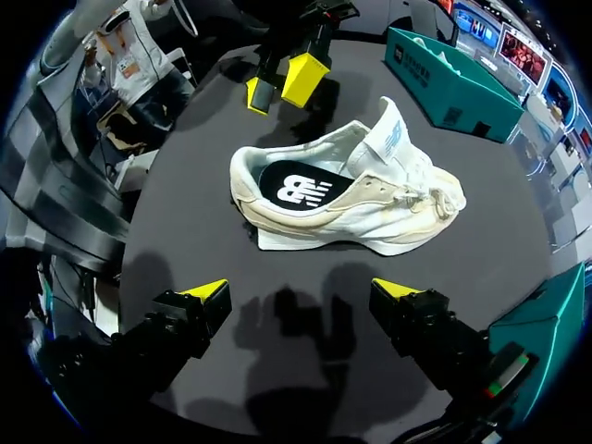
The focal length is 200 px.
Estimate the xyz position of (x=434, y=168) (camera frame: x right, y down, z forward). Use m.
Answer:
(0.160, -0.053, 0.191)

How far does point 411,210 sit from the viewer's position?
0.178m

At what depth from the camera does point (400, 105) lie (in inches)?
13.86

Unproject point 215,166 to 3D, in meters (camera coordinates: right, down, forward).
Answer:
(-0.143, -0.078, 0.306)

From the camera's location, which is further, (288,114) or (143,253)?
(288,114)

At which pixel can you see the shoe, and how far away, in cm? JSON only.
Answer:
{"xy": [347, 198], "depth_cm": 15.0}

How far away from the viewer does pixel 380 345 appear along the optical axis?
0.176 meters

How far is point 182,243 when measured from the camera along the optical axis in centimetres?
25.1

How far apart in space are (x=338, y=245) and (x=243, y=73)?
0.564 meters

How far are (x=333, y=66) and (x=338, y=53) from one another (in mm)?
146

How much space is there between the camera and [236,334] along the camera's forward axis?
7.67 inches

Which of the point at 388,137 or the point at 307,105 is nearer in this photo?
the point at 388,137

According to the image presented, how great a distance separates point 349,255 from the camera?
228 mm

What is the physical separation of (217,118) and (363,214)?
0.375 meters

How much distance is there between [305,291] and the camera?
0.214m

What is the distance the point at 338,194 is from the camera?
197mm

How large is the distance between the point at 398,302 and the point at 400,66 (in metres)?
0.602

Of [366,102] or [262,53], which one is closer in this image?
[262,53]
